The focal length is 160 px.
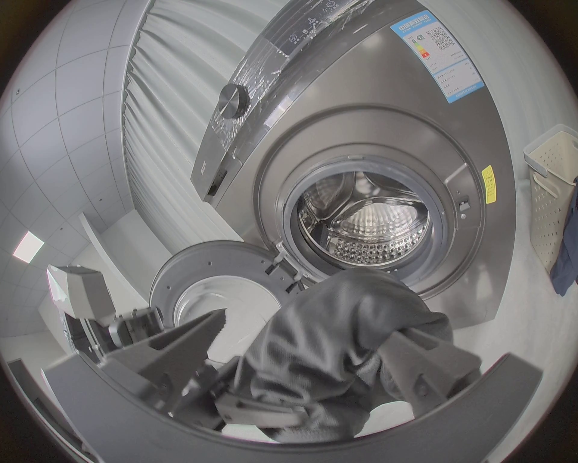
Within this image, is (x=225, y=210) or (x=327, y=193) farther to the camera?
(x=327, y=193)

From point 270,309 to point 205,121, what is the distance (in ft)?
3.686

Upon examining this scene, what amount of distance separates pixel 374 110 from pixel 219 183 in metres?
0.345

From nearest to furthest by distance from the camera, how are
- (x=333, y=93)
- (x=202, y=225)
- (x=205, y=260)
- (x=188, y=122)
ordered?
(x=333, y=93)
(x=205, y=260)
(x=188, y=122)
(x=202, y=225)

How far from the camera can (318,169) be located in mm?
236

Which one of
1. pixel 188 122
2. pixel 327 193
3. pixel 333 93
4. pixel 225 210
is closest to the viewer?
pixel 333 93

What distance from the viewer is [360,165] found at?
202 mm

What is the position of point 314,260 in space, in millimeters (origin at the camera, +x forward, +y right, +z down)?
(418, 66, 78)

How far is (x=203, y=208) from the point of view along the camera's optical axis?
138.2cm

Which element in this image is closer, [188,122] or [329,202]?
[329,202]

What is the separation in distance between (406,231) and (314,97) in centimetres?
52.4

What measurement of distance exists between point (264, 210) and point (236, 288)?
0.206 m

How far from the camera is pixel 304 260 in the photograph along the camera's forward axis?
0.402 m

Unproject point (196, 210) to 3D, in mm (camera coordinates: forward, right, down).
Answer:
(1471, -963, -217)

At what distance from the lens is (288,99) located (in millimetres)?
178

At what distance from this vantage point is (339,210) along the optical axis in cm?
60.3

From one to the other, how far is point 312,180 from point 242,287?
29.9 cm

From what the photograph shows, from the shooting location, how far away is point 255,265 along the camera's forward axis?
1.243ft

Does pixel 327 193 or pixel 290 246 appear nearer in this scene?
pixel 290 246

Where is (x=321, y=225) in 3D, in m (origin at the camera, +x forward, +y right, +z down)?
(0.659, 0.136, -0.027)

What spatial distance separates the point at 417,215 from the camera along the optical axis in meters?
0.455

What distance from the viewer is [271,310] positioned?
0.386m

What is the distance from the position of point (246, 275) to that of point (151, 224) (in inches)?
160.15
